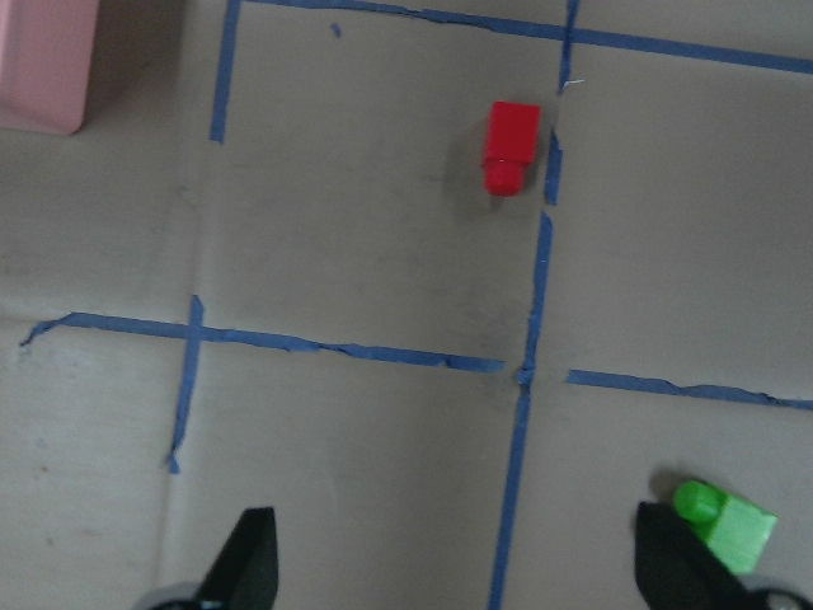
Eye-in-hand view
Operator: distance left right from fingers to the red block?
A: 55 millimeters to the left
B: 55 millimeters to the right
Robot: B
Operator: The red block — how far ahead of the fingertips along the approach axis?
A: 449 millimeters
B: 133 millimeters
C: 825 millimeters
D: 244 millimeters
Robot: D
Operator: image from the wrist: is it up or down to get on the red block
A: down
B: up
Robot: B
